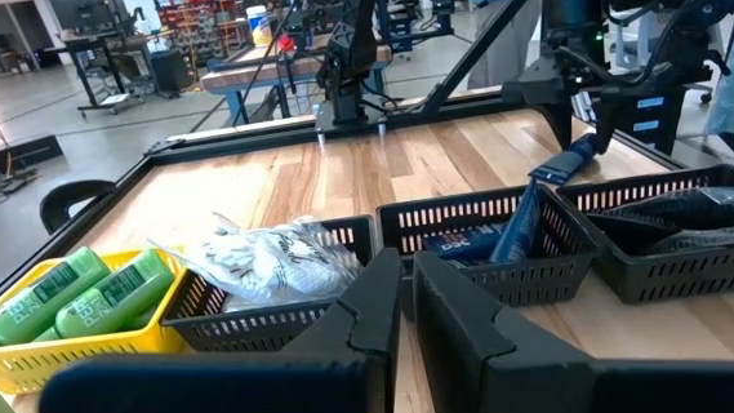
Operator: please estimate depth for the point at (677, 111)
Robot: I'd say 73.3 centimeters.
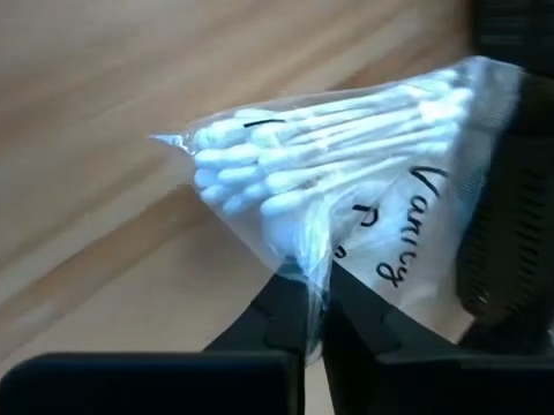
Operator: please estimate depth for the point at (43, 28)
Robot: I'd say 7.3 centimeters.
